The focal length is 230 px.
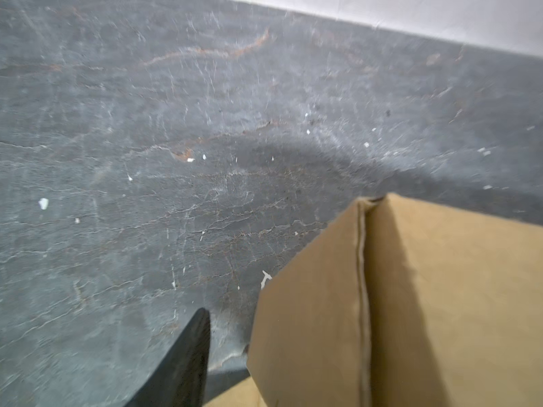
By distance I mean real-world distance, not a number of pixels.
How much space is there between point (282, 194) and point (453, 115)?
27.7cm

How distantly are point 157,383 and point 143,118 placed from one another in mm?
241

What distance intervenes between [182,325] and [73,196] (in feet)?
0.477

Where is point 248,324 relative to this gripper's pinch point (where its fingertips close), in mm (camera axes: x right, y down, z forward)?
(-12, 45, 92)

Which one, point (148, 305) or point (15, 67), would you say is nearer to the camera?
point (148, 305)

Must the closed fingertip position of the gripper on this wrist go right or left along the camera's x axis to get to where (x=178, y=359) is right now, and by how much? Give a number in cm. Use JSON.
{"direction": "left", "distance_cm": 2.2}

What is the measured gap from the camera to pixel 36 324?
0.160 metres

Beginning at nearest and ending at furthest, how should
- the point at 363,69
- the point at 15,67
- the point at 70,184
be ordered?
the point at 70,184, the point at 15,67, the point at 363,69

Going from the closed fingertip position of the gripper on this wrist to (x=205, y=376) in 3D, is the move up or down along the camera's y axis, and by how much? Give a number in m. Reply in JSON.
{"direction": "down", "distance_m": 0.018}

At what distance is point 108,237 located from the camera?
0.618ft

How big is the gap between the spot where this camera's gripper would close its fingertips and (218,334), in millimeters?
105

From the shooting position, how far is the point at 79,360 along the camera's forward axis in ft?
0.520

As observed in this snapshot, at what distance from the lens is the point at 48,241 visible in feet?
0.584

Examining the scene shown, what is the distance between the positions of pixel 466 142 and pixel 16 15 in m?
0.588

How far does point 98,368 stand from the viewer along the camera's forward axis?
0.522 ft

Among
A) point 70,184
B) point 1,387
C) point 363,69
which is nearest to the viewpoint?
point 1,387

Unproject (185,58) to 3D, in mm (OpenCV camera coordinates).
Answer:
(-110, -171, 274)

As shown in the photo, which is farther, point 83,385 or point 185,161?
point 185,161

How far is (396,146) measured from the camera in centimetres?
28.7

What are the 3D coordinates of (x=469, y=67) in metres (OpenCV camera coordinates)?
(0.314, -0.203, 0.376)

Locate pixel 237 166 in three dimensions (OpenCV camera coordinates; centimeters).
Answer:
(-3.7, -3.7, 23.5)

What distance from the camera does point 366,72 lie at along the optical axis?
0.326 meters

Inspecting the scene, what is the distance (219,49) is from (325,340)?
327 mm

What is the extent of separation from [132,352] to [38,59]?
0.309 meters

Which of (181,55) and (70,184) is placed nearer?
(70,184)

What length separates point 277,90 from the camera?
11.13 inches

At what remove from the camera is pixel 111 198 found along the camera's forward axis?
0.200 metres
